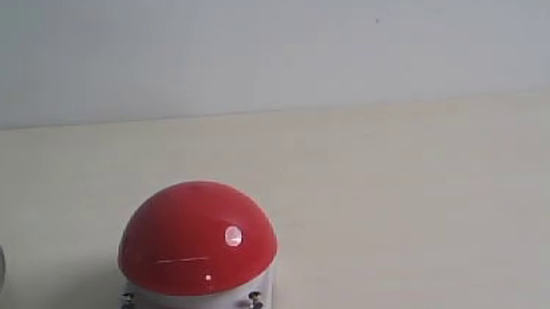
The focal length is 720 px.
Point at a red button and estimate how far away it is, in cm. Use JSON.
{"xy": [201, 239], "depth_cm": 38.2}
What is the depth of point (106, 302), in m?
0.441
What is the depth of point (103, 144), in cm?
63.5
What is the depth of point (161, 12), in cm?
62.5
